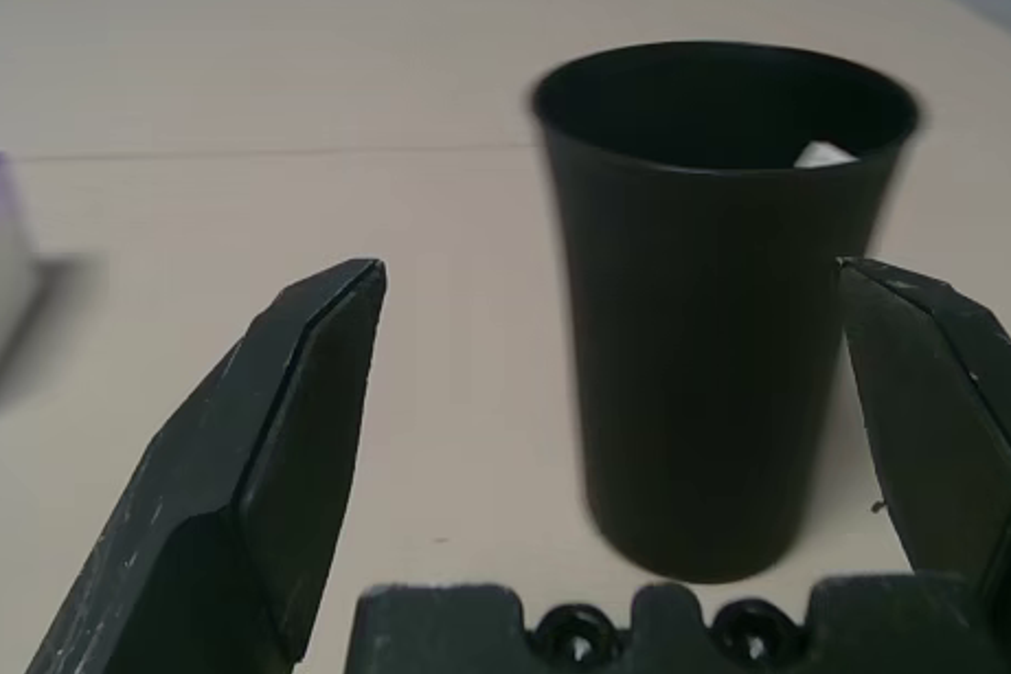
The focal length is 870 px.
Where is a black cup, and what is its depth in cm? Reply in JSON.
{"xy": [720, 304], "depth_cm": 17.6}
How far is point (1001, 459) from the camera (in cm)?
8.1
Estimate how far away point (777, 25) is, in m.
0.682
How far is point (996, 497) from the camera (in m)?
0.082
